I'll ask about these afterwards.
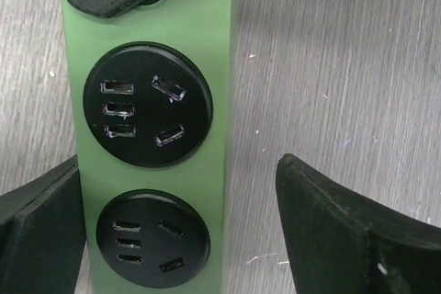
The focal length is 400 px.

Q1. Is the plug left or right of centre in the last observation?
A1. left

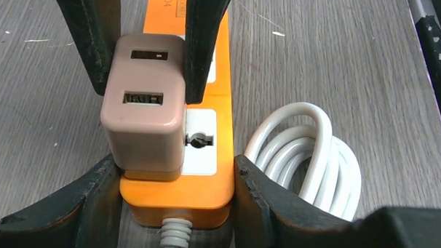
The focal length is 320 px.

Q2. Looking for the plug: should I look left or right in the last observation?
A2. left

